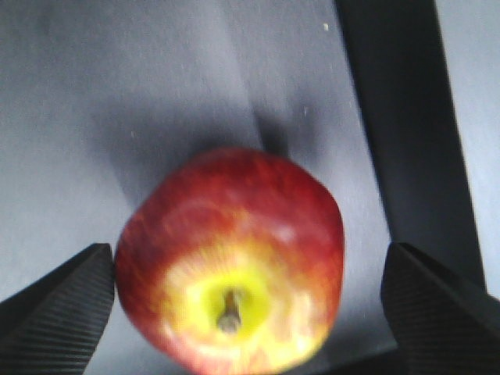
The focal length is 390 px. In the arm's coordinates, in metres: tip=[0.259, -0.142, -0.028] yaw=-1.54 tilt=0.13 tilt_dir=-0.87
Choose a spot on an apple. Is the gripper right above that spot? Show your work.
Apple: pixel (230, 262)
Where the gripper would land: (254, 274)
Error right in the picture ≈ -0.009 m
Error up in the picture ≈ 0.011 m
Picture right, in the arm's axes = (cos(yaw), sin(yaw)) = (cos(-1.54), sin(-1.54)) = (0.031, -1.000)
Picture up, in the arm's axes = (-sin(yaw), cos(yaw)) = (1.000, 0.031)
Move = error right · picture right + error up · picture up = -0.009 · (0.031, -1.000) + 0.011 · (1.000, 0.031) = (0.011, 0.009) m
Goal = tip + move = (0.259, -0.142) + (0.011, 0.009) = (0.270, -0.133) m
Distance to move = √(0.011² + 0.009²) = 0.014 m
Lined up (within 0.02 m)? 0.014 < 0.02, so yes
